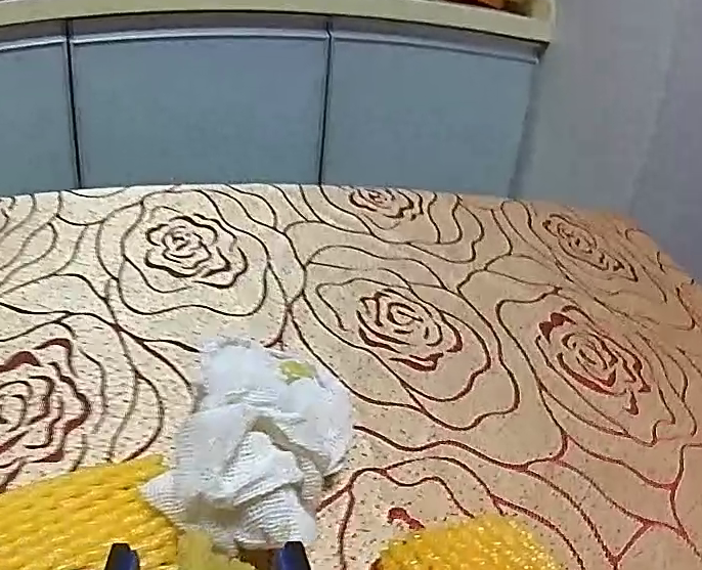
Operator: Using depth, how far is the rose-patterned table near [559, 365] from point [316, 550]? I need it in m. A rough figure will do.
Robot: Somewhere around 0.16 meters.
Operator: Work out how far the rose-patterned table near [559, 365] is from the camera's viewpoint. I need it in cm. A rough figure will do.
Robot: Estimated at 28 centimeters.
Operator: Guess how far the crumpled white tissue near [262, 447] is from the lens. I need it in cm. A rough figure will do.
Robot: I'd estimate 15 centimeters.
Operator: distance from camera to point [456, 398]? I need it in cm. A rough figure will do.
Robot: Around 25 centimeters.
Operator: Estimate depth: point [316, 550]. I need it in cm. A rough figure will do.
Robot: The depth is 18 centimeters.
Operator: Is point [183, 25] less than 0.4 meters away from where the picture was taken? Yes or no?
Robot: no
